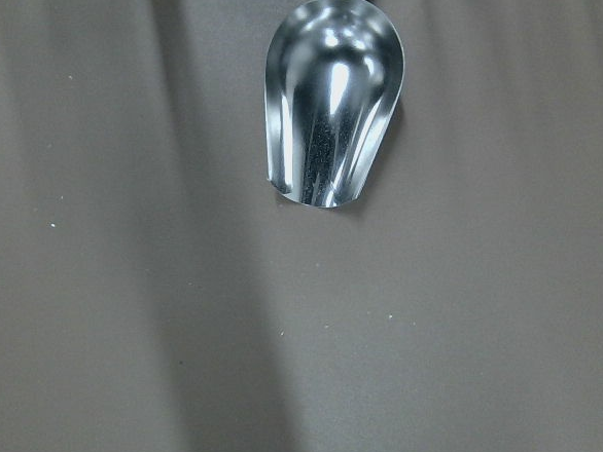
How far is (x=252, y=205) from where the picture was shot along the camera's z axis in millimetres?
373

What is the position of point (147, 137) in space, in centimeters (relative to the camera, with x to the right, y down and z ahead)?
(-12.2, -7.0, 37.6)

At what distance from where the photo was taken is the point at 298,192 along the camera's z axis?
0.359 metres

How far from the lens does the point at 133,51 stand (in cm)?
37.4

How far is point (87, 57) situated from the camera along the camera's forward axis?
0.376 meters

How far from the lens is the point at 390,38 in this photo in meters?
0.329

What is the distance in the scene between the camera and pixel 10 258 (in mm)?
383

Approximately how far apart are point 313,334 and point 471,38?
0.259 meters

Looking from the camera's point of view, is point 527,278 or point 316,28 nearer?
point 316,28

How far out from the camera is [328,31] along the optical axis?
333mm

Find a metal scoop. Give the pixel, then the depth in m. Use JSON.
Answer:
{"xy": [332, 97], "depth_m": 0.340}

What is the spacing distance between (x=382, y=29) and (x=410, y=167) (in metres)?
0.103

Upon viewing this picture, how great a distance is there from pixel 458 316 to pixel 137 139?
28.7 centimetres

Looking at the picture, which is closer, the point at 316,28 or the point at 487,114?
the point at 316,28

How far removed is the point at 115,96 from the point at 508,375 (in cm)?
37.6

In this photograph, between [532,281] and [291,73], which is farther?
[532,281]

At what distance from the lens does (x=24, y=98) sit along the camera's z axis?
379 millimetres

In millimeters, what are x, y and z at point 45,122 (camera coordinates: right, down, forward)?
(-204, -83, 379)
